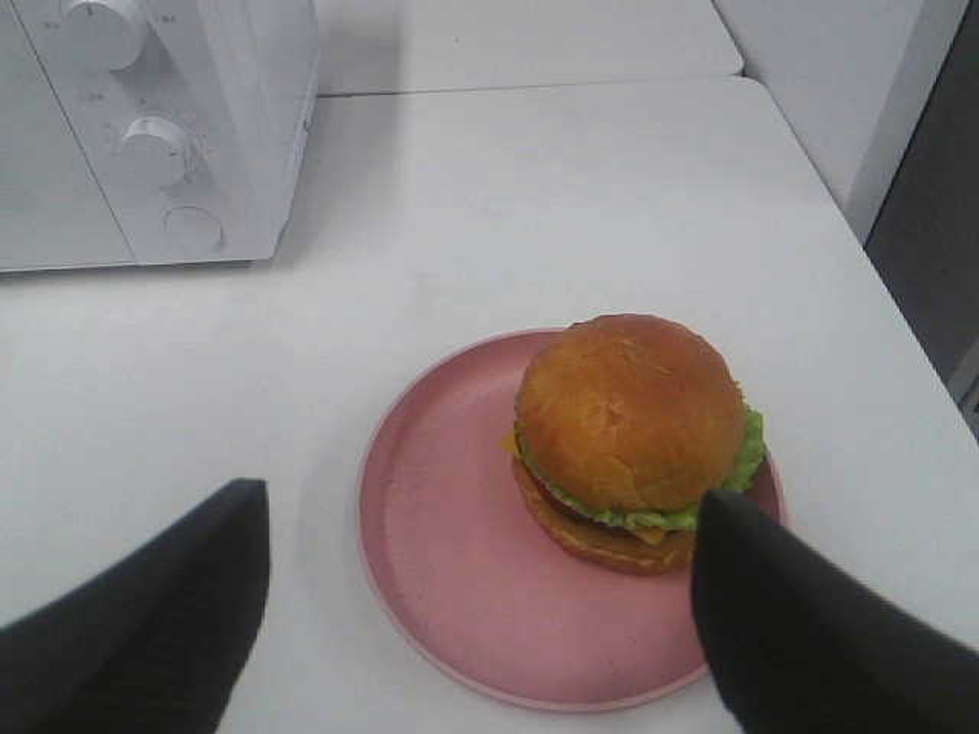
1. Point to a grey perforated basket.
I don't see any grey perforated basket in this image.
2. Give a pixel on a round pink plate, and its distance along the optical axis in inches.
(435, 560), 14.2 inches
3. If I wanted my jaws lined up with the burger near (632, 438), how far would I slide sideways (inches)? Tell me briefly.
For the burger near (632, 438): 2.3 inches right.
